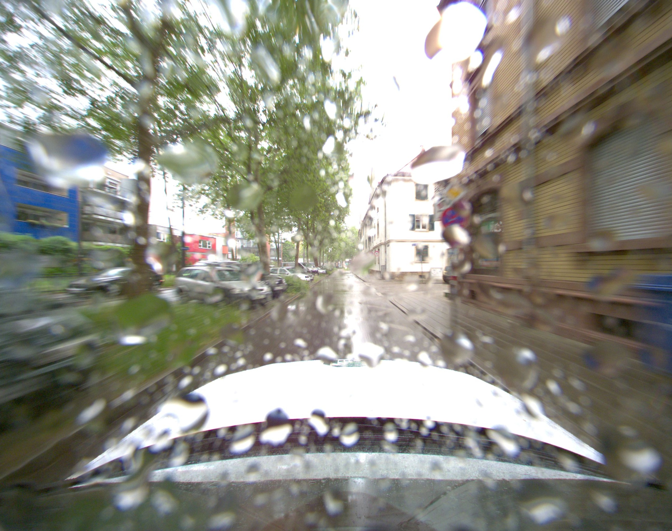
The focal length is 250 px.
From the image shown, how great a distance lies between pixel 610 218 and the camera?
4.28 meters

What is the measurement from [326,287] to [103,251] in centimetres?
2231

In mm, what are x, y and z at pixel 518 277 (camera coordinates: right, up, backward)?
(4404, -333, -6224)

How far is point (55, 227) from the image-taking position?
73.8 ft

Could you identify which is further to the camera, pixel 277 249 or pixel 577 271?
pixel 277 249

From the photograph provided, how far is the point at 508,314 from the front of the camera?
651 cm

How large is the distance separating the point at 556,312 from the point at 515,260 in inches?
63.1

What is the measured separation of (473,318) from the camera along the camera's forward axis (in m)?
6.46

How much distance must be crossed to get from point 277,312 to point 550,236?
24.4 feet

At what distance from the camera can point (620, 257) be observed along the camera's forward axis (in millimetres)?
3981

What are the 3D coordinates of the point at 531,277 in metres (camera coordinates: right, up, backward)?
(4.41, -0.31, -5.82)

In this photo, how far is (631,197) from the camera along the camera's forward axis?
3.98 metres

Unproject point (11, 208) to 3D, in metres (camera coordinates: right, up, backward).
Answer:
(-25.57, 4.23, -19.52)

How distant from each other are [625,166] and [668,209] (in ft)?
3.40

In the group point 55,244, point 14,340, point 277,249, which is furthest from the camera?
point 277,249

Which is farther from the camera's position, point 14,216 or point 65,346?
point 14,216

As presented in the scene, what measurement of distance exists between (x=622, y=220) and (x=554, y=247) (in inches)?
45.9

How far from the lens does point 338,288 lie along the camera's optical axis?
16701mm

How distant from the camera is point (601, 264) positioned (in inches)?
169

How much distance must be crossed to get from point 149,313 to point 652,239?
9.22m

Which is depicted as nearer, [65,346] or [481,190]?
[65,346]

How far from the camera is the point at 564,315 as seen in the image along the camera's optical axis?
4.95 metres

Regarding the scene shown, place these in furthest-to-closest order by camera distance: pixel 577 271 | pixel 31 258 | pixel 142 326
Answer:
pixel 31 258 > pixel 142 326 > pixel 577 271
